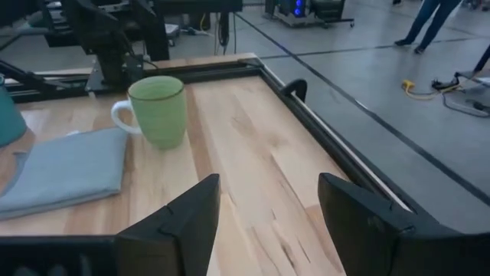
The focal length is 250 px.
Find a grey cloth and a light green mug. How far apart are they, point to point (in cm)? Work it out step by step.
Grey cloth: pixel (69, 173), depth ≈ 36.0 cm
Light green mug: pixel (155, 103), depth ≈ 36.5 cm
Gap across the image ≈ 16.2 cm
Depth gap = 36.5 - 36.0 = 0.5 cm
Distance = √(gap across the image² + depth gap²) = √(16.2² + 0.5²) = 16.2 cm
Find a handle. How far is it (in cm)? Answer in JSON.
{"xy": [123, 104], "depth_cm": 39.3}
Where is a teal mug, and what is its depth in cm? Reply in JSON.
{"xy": [12, 123], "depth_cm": 43.7}
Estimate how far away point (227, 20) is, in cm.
135.7
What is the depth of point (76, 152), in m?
0.40
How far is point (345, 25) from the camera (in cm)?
463.2
